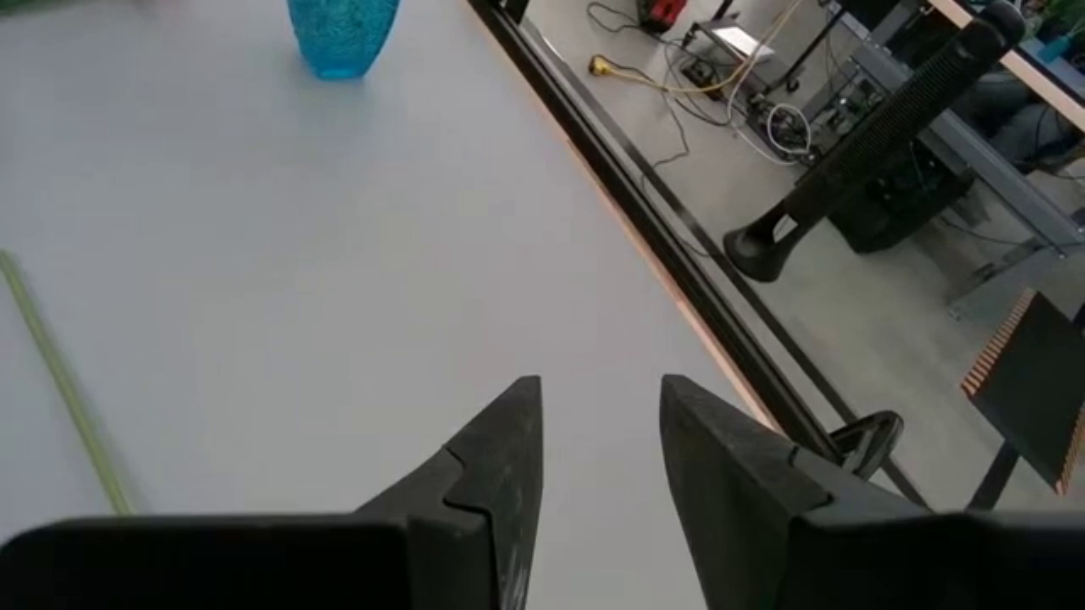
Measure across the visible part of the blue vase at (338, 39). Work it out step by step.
Physical size ≈ 6.6 cm
Endpoints: (299, 39), (385, 39)
Size in the image = 385 - 299 = 86 px
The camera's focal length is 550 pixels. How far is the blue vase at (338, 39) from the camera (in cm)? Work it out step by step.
Distance = focal length × physical size / size in the image = 550 × 6.6 / 86 = 42.2 cm
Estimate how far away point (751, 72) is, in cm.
343.3
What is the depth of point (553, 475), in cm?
34.4
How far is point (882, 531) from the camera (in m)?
0.05
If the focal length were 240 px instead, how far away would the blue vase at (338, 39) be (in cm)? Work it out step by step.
Distance = focal length × physical size / size in the image = 240 × 6.6 / 86 = 18.4 cm
